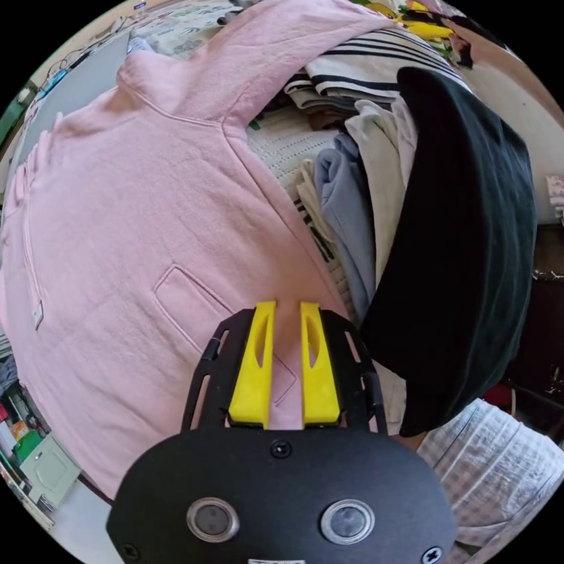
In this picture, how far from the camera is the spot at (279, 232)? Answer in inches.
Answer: 5.3
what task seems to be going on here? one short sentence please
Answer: someone seems to be folding and sorting clothes with a gripper.
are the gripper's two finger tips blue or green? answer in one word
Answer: yellow
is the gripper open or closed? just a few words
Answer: open, with a small gap
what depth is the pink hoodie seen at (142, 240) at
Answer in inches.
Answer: 4.9
